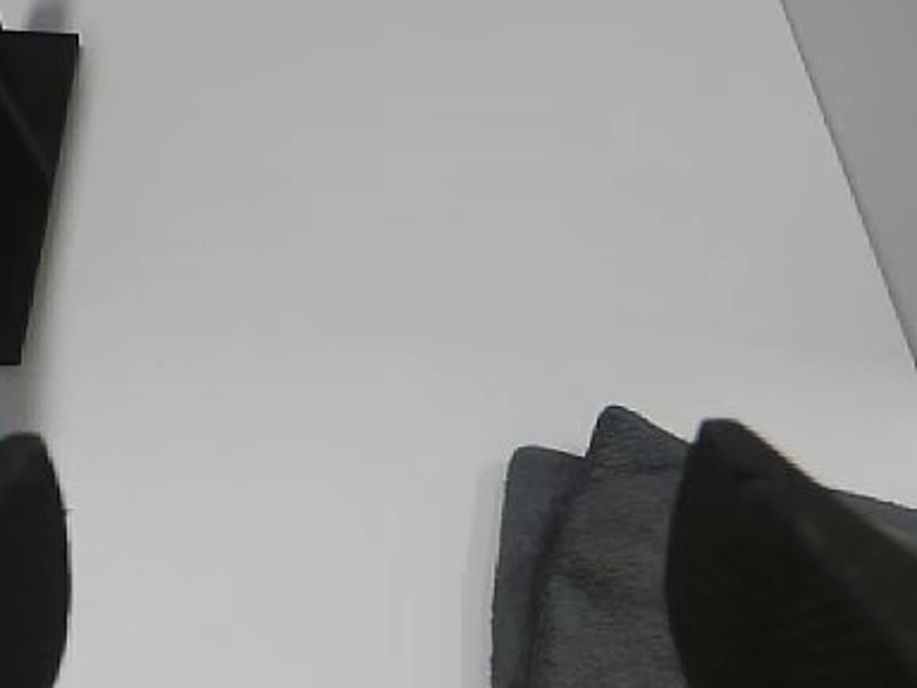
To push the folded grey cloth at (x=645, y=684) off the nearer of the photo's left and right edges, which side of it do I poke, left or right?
left

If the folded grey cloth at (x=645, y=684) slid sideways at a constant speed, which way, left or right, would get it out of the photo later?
left

